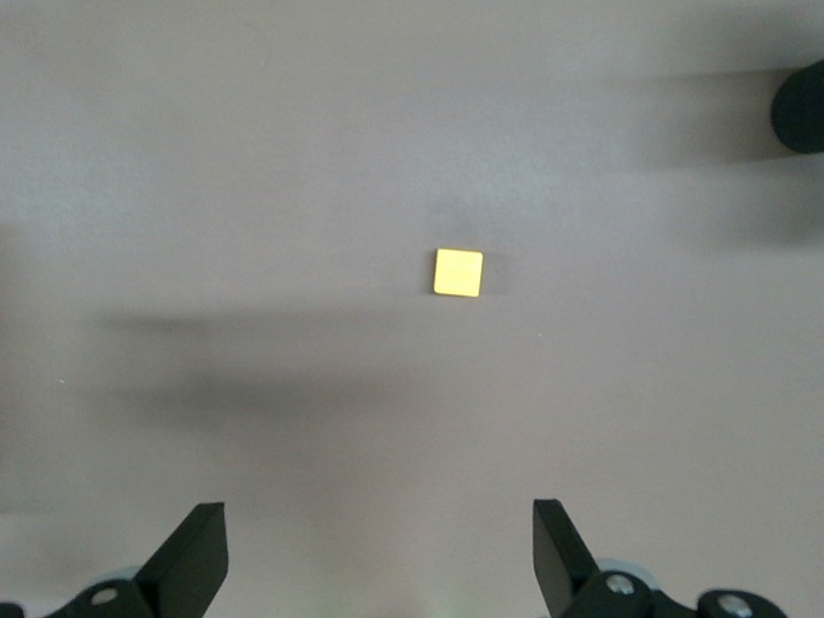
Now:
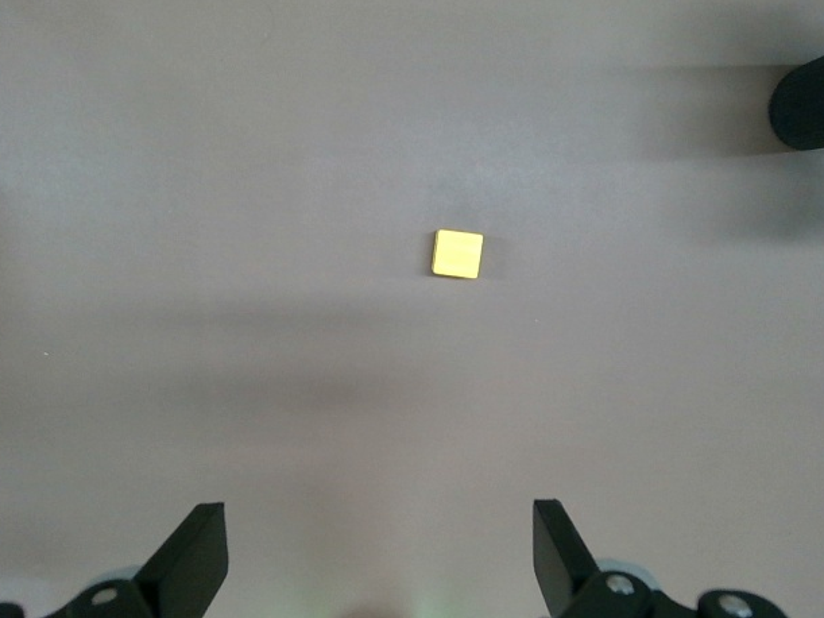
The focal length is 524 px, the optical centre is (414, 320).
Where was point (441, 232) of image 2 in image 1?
[441, 251]
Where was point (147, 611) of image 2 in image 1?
on the gripper
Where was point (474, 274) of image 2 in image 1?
[475, 292]
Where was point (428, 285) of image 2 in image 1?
[429, 303]
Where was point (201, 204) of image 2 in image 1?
[205, 231]
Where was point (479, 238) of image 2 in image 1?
[479, 256]
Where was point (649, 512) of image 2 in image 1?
[662, 523]
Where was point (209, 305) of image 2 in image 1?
[217, 329]
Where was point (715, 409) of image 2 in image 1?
[726, 418]
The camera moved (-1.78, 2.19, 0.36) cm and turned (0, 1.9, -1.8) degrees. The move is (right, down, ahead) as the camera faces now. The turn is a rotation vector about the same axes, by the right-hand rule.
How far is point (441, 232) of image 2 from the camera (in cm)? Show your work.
In image 1: (441, 251)
Lens distortion: small
With the camera's turn undone = (441, 251) rotated by (0, -1.9, 1.8) degrees = (426, 252)
Disparity in y = 252 - 232 = 20 px
Pixels from centre = 252 - 320 = -68 px
Depth = (focal length · move down - pixels from centre · move ahead) / disparity = (524 · 2.19 - (-68) · 0.36) / 20 = (1147.56 - (-24.48)) / 20 = 1172.04 / 20 = 58.6 cm
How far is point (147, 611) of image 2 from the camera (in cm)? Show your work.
In image 1: it moves with the camera, so can't triangulate
Depth ≈ 10.0 cm
